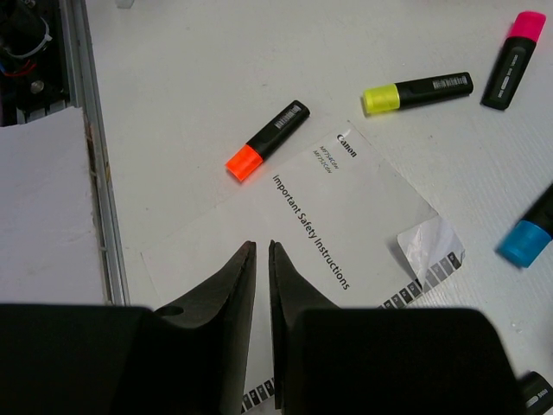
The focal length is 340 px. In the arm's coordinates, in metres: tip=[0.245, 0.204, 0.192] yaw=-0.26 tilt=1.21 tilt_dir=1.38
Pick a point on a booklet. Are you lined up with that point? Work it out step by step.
Booklet: pixel (356, 229)
Spot straight below the gripper: (300, 288)
Error right in the picture ≈ 0.053 m
Error up in the picture ≈ 0.050 m
Picture right, in the arm's axes = (cos(yaw), sin(yaw)) = (cos(-0.26), sin(-0.26)) = (0.966, -0.257)
Picture up, in the arm's axes = (-sin(yaw), cos(yaw)) = (0.257, 0.966)
Move = error right * picture right + error up * picture up = 0.053 * (0.966, -0.257) + 0.050 * (0.257, 0.966) = (0.064, 0.035) m
Target = tip + move = (0.245, 0.204) + (0.064, 0.035) = (0.309, 0.239) m
Distance to move = sqrt(0.064^2 + 0.035^2) = 0.073 m
Lined up (within 0.02 m)? 0.073 >= 0.02, so no
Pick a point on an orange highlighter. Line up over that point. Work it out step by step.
Orange highlighter: pixel (275, 133)
Spot straight below the gripper: (300, 288)
Error right in the picture ≈ -0.023 m
Error up in the picture ≈ 0.156 m
Picture right, in the arm's axes = (cos(yaw), sin(yaw)) = (cos(-0.26), sin(-0.26)) = (0.966, -0.257)
Picture up, in the arm's axes = (-sin(yaw), cos(yaw)) = (0.257, 0.966)
Move = error right * picture right + error up * picture up = -0.023 * (0.966, -0.257) + 0.156 * (0.257, 0.966) = (0.018, 0.157) m
Target = tip + move = (0.245, 0.204) + (0.018, 0.157) = (0.263, 0.361) m
Distance to move = sqrt(0.018^2 + 0.157^2) = 0.158 m
Lined up to begin with (within 0.02 m)? 0.158 >= 0.02, so no
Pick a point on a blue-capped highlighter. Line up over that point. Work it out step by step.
Blue-capped highlighter: pixel (530, 235)
Spot straight below the gripper: (300, 288)
Error right in the picture ≈ 0.196 m
Error up in the picture ≈ 0.041 m
Picture right, in the arm's axes = (cos(yaw), sin(yaw)) = (cos(-0.26), sin(-0.26)) = (0.966, -0.257)
Picture up, in the arm's axes = (-sin(yaw), cos(yaw)) = (0.257, 0.966)
Move = error right * picture right + error up * picture up = 0.196 * (0.966, -0.257) + 0.041 * (0.257, 0.966) = (0.200, -0.011) m
Target = tip + move = (0.245, 0.204) + (0.200, -0.011) = (0.445, 0.193) m
Distance to move = sqrt(0.200^2 + (-0.011)^2) = 0.200 m
Lined up to begin with (within 0.02 m)? 0.200 >= 0.02, so no
